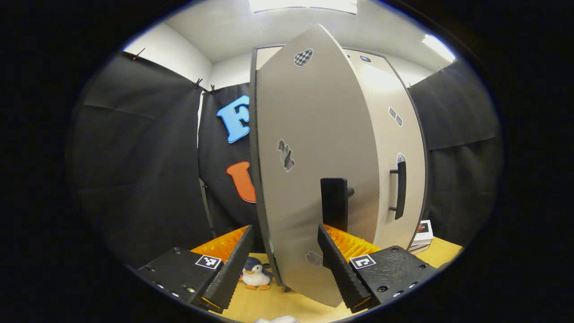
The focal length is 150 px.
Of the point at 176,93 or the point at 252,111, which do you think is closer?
the point at 252,111

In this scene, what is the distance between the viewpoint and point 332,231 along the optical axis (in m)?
0.12

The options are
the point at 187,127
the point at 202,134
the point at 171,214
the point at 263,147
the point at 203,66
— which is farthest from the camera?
the point at 203,66

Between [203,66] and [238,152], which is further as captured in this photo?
[203,66]

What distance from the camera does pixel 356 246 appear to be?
8.2 centimetres

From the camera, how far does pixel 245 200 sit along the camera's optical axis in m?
0.90

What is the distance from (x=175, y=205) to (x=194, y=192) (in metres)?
0.20

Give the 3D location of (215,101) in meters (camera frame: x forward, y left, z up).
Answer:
(0.939, 0.558, 0.553)

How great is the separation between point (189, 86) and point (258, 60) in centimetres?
75.8

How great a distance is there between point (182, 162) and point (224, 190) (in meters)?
0.36

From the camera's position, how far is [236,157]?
92.6 centimetres

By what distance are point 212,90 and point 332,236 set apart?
4.216 ft

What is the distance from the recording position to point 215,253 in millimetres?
74

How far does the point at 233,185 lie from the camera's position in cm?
90.5

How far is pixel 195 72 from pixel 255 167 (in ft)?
5.14

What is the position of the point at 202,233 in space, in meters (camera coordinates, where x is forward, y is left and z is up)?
(0.736, 0.570, -0.538)

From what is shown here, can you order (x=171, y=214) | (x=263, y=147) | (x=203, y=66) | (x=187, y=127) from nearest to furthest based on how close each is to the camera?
(x=263, y=147), (x=171, y=214), (x=187, y=127), (x=203, y=66)

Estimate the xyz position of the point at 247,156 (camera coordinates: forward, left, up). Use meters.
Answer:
(0.933, 0.263, 0.049)

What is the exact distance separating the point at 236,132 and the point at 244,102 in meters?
0.26

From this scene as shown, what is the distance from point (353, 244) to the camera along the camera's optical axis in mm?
86

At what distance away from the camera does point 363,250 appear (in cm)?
7.3

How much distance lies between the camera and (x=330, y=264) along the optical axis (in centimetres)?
8.0

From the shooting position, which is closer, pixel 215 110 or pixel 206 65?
pixel 215 110
